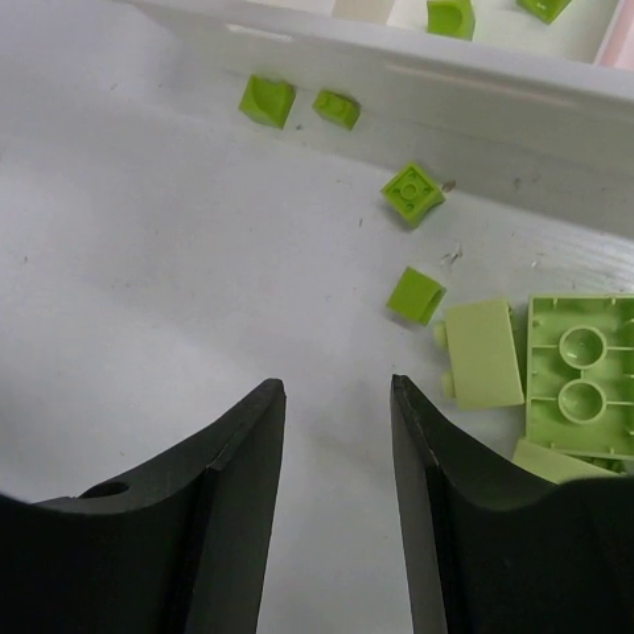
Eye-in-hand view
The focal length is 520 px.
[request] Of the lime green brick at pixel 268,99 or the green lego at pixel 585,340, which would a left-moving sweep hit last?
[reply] The lime green brick.
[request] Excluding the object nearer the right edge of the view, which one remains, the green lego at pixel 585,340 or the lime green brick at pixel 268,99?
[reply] The lime green brick.
